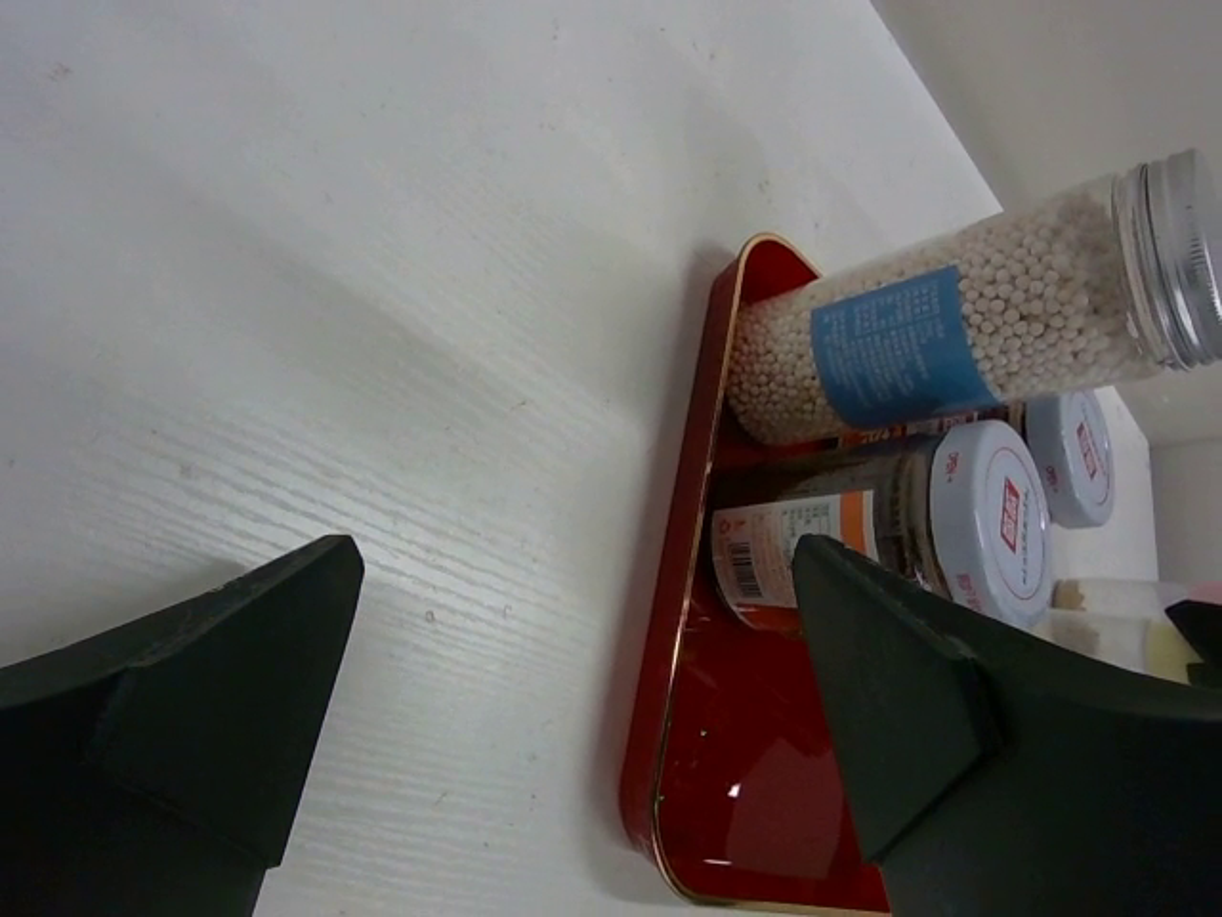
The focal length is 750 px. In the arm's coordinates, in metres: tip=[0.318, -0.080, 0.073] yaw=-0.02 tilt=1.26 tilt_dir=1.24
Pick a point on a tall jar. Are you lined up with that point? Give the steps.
Tall jar: at (1083, 291)
Where the gripper would land if lowered straight down: (416, 577)
Gap right in the picture ≈ 0.122 m
Gap up in the picture ≈ 0.075 m
Picture right, in the arm's axes = (cos(yaw), sin(yaw)) = (cos(-0.02), sin(-0.02)) = (1.000, -0.020)
Picture up, in the arm's axes = (-sin(yaw), cos(yaw)) = (0.020, 1.000)
Move = gap right × picture right + gap up × picture up = 0.122 × (1.000, -0.020) + 0.075 × (0.020, 1.000) = (0.123, 0.073) m
Target = tip + move = (0.318, -0.080) + (0.123, 0.073) = (0.441, -0.007) m
Length of the move = √(0.123² + 0.073²) = 0.143 m
Lined up (within 0.02 m)? 0.143 ≥ 0.02, so no
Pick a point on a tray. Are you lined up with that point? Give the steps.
Tray: at (732, 793)
Where the gripper would land if lowered straight down: (416, 577)
Gap right in the picture ≈ 0.129 m
Gap up in the picture ≈ -0.066 m
Picture right, in the arm's axes = (cos(yaw), sin(yaw)) = (cos(-0.02), sin(-0.02)) = (1.000, -0.020)
Picture up, in the arm's axes = (-sin(yaw), cos(yaw)) = (0.020, 1.000)
Move = gap right × picture right + gap up × picture up = 0.129 × (1.000, -0.020) + (-0.066) × (0.020, 1.000) = (0.128, -0.069) m
Target = tip + move = (0.318, -0.080) + (0.128, -0.069) = (0.446, -0.149) m
Length of the move = √(0.128² + (-0.069)²) = 0.145 m
Lined up (within 0.02 m)? 0.145 ≥ 0.02, so no
